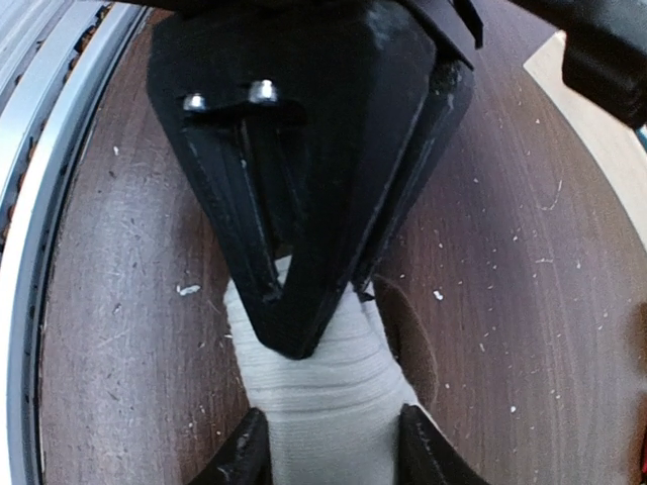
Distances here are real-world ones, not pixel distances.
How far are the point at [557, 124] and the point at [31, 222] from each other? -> That's roughly 366 mm.
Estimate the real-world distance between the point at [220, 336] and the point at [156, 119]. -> Just about 94 mm.
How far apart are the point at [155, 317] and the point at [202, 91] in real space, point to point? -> My estimate is 77 mm.
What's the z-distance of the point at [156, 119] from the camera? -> I'd estimate 128 mm.
